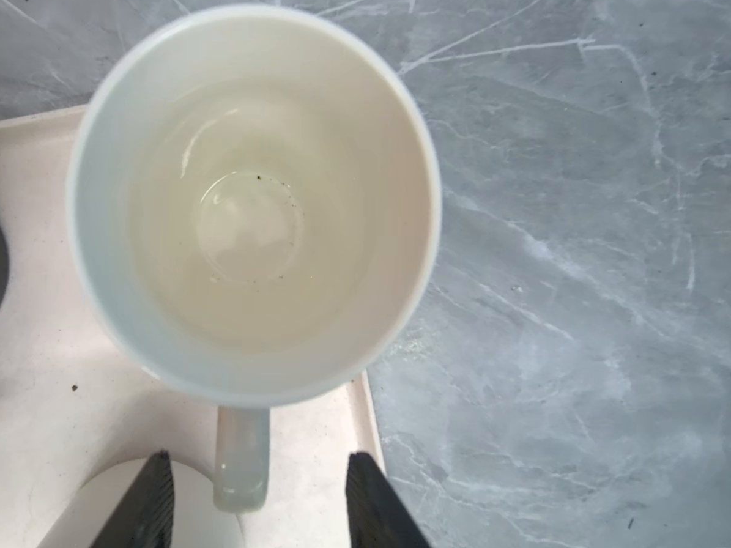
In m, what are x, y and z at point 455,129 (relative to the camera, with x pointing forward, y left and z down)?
(0.214, -0.041, -0.067)

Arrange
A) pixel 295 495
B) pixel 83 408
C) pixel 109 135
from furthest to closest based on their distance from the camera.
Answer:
pixel 295 495 > pixel 83 408 > pixel 109 135

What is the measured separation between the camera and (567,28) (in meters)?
0.228

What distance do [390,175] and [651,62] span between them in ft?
0.670

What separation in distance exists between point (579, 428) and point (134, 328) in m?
0.223

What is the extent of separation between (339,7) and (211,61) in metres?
0.130

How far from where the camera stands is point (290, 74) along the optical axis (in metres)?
0.102

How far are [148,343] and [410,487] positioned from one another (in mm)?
166

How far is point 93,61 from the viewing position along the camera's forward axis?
16.3 centimetres

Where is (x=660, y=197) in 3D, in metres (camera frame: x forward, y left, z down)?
(0.245, -0.142, -0.037)

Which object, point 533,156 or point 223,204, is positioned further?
point 533,156

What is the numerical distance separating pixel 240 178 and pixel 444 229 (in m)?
0.102

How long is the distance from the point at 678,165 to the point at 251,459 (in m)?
0.251

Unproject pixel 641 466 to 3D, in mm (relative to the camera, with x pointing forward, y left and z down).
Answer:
(247, -129, 87)

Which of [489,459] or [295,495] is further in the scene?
[489,459]

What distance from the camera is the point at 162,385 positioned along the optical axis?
177 mm

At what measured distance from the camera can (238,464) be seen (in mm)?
98

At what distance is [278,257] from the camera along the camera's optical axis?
0.186m

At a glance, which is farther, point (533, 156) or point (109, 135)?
point (533, 156)

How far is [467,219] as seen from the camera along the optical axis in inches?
8.56

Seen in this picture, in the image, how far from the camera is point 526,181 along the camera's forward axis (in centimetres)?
22.5

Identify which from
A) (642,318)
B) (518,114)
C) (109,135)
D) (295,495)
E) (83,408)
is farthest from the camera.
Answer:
(642,318)

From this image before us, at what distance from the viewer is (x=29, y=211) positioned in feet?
0.511
